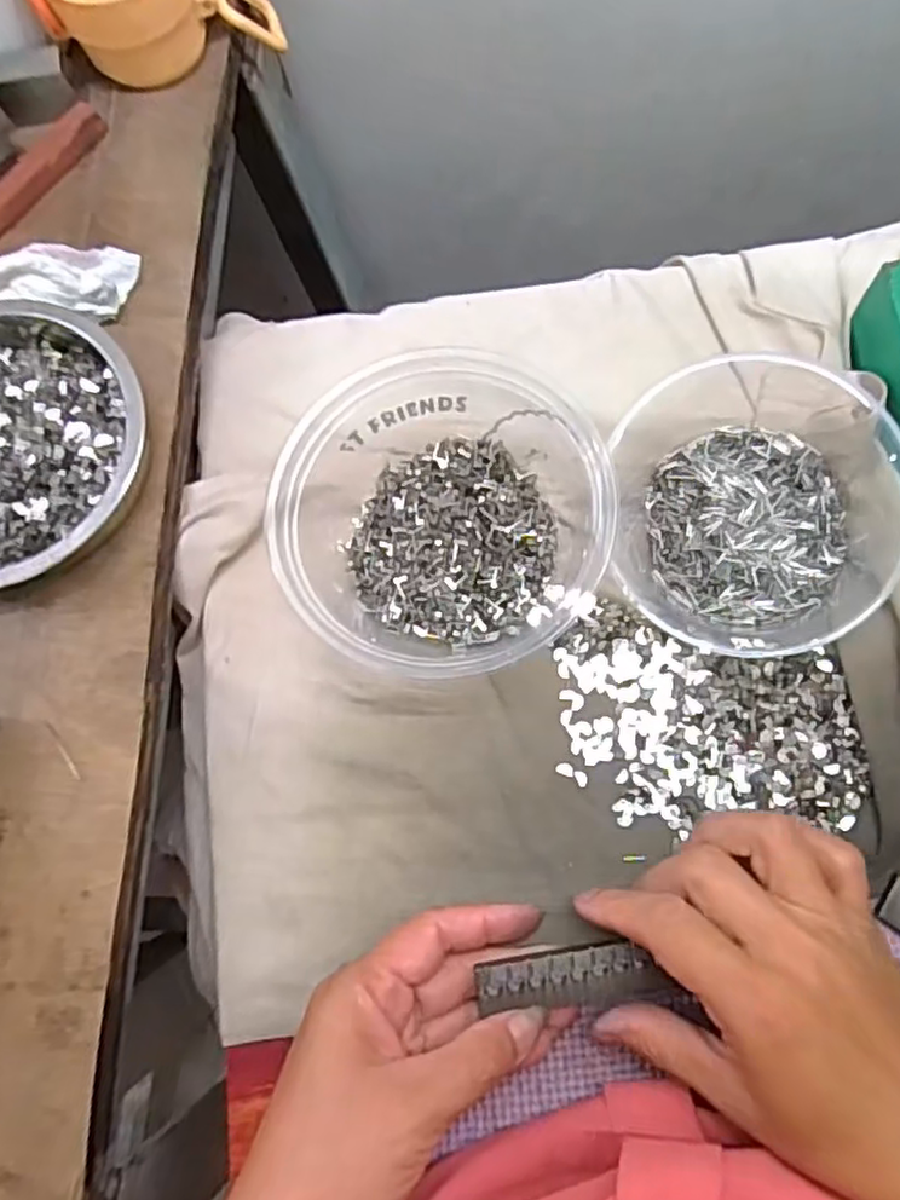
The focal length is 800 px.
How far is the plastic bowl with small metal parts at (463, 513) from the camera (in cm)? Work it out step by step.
Edges: (265, 513), (616, 513)
Real span ≈ 15.4 cm
Apparent span = 616 - 265 = 351 px
Distance from the camera = focal length * real span / apparent span = 800 * 15.4 / 351 = 35.1 cm
